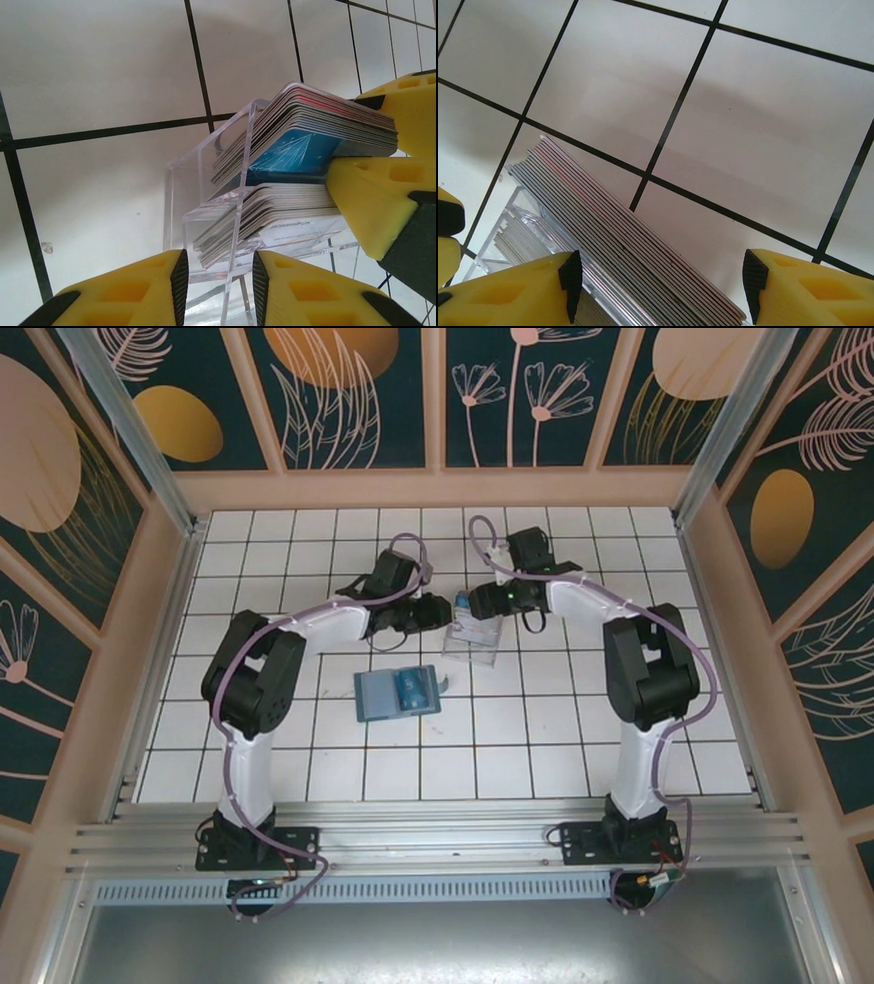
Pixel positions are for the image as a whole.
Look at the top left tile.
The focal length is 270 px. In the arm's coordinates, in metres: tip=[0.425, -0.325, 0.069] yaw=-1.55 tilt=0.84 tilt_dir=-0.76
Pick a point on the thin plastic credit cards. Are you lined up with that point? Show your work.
Thin plastic credit cards: pixel (306, 130)
Going straight down, the gripper lands at: (151, 239)
Error right in the image ≈ 0.020 m
Error up in the image ≈ 0.046 m
Image right, in the arm's axes = (cos(yaw), sin(yaw)) = (cos(-1.55), sin(-1.55)) = (0.021, -1.000)
Image up, in the arm's axes = (-sin(yaw), cos(yaw)) = (1.000, 0.021)
Move = error right × image right + error up × image up = 0.020 × (0.021, -1.000) + 0.046 × (1.000, 0.021) = (0.046, -0.019) m
Target = tip + move = (0.425, -0.325) + (0.046, -0.019) = (0.471, -0.344) m
Distance to move = √(0.046² + (-0.019)²) = 0.050 m
Lined up (within 0.02 m)? 0.050 ≥ 0.02, so no
